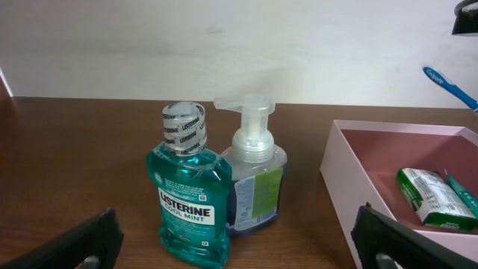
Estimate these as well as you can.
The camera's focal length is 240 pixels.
**With x increasing toward the image's left edge, which of the teal mouthwash bottle seen at column 190, row 171 or the green-and-white Dettol soap pack has the larger x?**
The teal mouthwash bottle.

**Which side of the green-and-white Dettol soap pack is its near side to the gripper, right or left, as the camera sees it?**
Left.

**The box seen at column 372, row 149 would end up on which side, right or left, if the picture were turned through 360°?**
Right.

**Moving your eyes downward from the top of the picture, which do you hit first: the pump soap bottle seen at column 256, row 158 or the green-and-white Dettol soap pack?**
The pump soap bottle.

